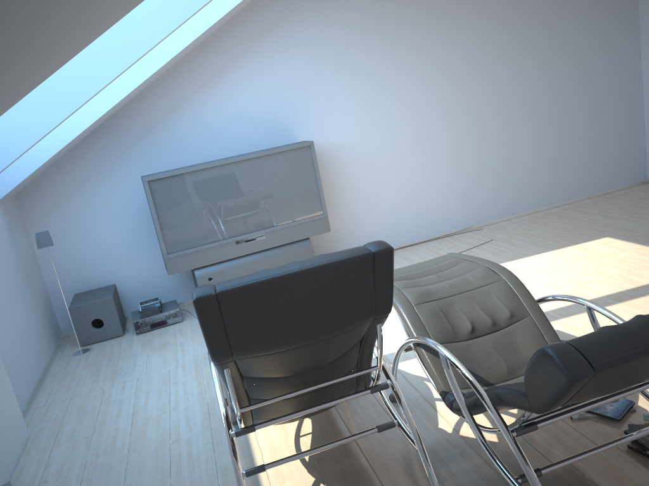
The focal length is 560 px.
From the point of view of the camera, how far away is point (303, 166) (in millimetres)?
5647

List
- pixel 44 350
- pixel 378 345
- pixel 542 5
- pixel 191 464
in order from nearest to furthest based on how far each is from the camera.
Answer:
1. pixel 378 345
2. pixel 191 464
3. pixel 44 350
4. pixel 542 5

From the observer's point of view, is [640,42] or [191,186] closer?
[191,186]

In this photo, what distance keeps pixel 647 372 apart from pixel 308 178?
4.20m

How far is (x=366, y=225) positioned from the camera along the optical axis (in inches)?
251

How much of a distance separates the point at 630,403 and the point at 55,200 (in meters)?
5.08

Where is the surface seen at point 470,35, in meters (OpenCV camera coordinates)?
(1.63, -2.32, 6.29)

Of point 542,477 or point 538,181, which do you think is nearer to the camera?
point 542,477

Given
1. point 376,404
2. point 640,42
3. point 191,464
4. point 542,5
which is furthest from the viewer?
point 640,42

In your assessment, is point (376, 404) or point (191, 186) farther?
point (191, 186)

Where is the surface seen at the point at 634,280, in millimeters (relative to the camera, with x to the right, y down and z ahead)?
(2431, 291, 4413)

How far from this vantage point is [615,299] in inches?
163

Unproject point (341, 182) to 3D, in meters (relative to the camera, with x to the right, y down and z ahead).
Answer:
(0.19, -0.67, 6.21)

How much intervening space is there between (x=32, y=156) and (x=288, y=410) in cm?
348

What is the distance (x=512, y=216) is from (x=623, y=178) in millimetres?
1652

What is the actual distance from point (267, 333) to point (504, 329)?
1.42 meters

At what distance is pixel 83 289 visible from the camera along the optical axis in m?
5.70

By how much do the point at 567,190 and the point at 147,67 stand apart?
5.11 meters

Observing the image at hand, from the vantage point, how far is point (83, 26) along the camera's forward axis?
198 cm

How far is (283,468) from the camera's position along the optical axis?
9.65ft

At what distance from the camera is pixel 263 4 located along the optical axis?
565 centimetres

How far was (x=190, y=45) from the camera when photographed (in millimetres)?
5042

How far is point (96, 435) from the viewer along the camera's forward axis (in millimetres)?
3656
